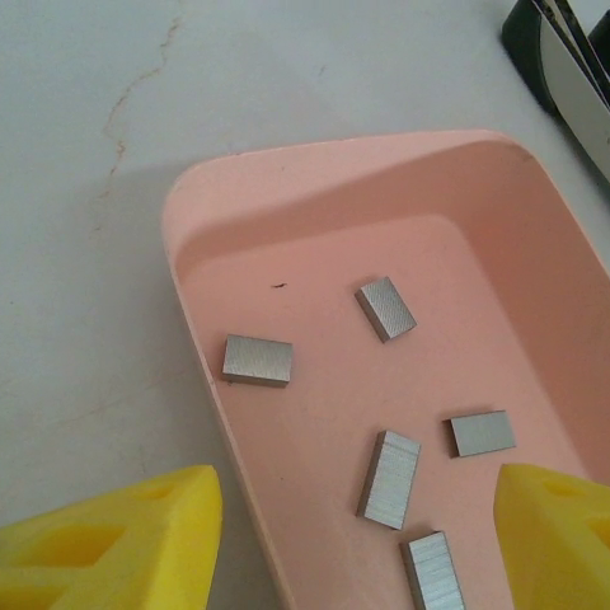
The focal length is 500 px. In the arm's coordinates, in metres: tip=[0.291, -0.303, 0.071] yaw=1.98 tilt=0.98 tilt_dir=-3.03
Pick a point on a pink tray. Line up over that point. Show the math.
Pink tray: at (525, 331)
Where the gripper would land: (283, 512)
Error right in the image ~ 0.089 m
Error up in the image ~ 0.065 m
Image right, in the arm's axes = (cos(yaw), sin(yaw)) = (cos(1.98), sin(1.98)) = (-0.398, 0.917)
Image up, in the arm's axes = (-sin(yaw), cos(yaw)) = (-0.917, -0.398)
Move = error right * image right + error up * image up = 0.089 * (-0.398, 0.917) + 0.065 * (-0.917, -0.398) = (-0.095, 0.056) m
New position = tip + move = (0.291, -0.303) + (-0.095, 0.056) = (0.196, -0.247) m
Length of the move = sqrt((-0.095)**2 + 0.056**2) = 0.110 m
Lined up already (within 0.02 m)? 0.110 >= 0.02, so no
